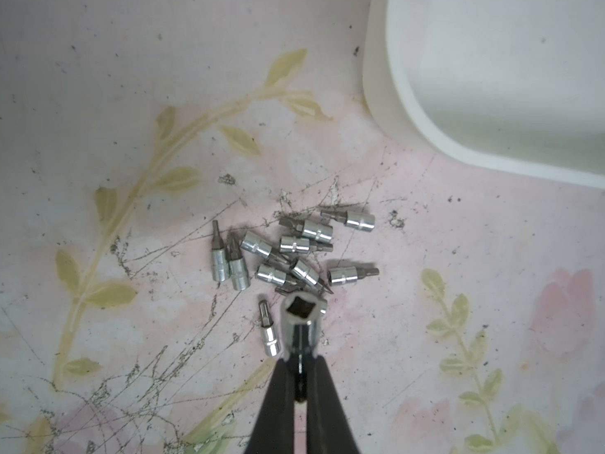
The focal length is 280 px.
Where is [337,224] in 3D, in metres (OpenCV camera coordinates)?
(0.022, -0.002, 0.179)

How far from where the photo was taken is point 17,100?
0.476ft

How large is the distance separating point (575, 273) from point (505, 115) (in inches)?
4.97

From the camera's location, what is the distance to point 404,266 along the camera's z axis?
19.0 centimetres

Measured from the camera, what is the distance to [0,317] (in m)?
0.165

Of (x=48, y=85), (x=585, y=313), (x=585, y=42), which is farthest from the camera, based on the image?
(x=585, y=313)

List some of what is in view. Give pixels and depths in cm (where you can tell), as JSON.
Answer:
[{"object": "scratched pink desktop", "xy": [509, 275], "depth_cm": 20.1}, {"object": "white storage box", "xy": [392, 103]}]

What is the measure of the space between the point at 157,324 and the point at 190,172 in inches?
3.65

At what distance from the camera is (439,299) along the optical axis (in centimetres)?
19.8

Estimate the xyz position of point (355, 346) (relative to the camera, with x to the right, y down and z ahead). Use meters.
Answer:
(0.037, 0.078, 0.197)

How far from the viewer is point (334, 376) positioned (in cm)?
20.0

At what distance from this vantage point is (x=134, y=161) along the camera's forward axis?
6.21 inches

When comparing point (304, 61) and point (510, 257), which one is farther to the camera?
point (510, 257)

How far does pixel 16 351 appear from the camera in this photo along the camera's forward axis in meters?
0.170

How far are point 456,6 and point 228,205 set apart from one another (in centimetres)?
17.3

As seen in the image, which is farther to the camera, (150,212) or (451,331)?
(451,331)

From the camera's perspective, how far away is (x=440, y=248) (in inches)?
7.52

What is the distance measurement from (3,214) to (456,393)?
0.316 meters
